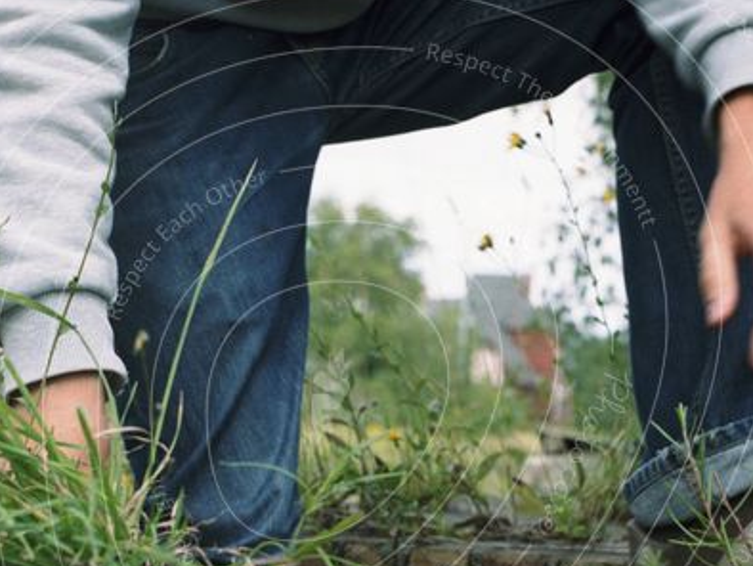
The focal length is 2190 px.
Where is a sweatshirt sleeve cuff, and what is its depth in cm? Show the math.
Position in the image: (62, 339)
Edge pixels: (0, 331), (113, 347)
Size in the image = √((113 - 0)² + (347 - 331)²) = 114 px
True size ≈ 7.0 cm
Depth = focal length × true size / size in the image = 2190 × 7.0 / 114 = 134.5 cm
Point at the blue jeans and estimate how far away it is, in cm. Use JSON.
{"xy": [398, 83], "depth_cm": 181.6}
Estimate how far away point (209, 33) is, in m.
1.74
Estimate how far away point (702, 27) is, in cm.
155.7
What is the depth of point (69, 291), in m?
1.33
